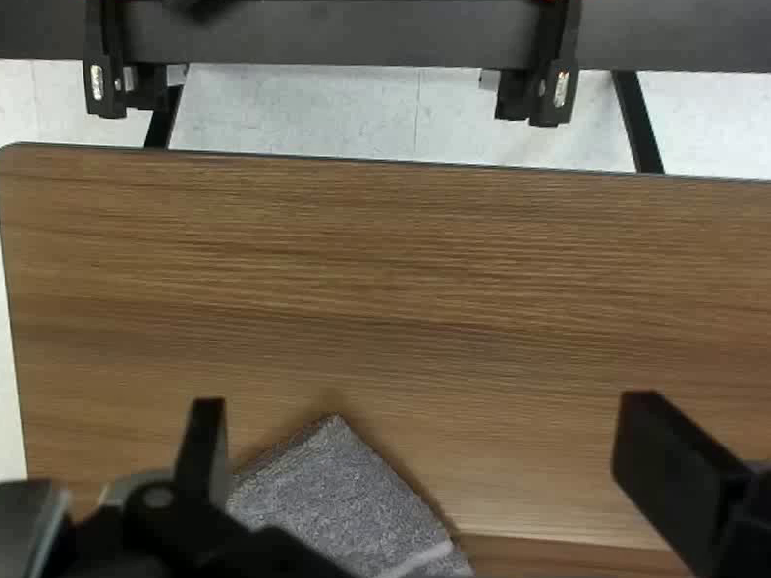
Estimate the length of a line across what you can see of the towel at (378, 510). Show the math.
True size ≈ 17.7 cm
Endpoints: (257, 451), (460, 550)
Apparent size = √((460 − 257)² + (550 − 451)²) = 226 px
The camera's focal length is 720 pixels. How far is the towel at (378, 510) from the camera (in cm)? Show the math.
Depth = focal length × true size / apparent size = 720 × 17.7 / 226 = 56.4 cm
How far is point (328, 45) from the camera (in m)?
0.439
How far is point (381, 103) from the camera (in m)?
1.090
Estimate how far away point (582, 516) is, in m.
0.561
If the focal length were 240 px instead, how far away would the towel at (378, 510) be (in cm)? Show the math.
Depth = focal length × true size / apparent size = 240 × 17.7 / 226 = 18.8 cm
